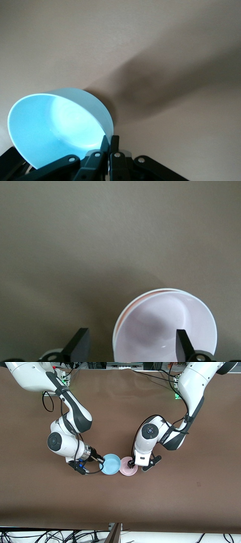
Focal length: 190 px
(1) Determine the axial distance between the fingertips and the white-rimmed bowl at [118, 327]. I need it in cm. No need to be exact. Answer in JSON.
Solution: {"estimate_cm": 5}
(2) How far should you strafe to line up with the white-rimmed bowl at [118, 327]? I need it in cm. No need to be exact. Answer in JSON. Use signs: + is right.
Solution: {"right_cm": -2}
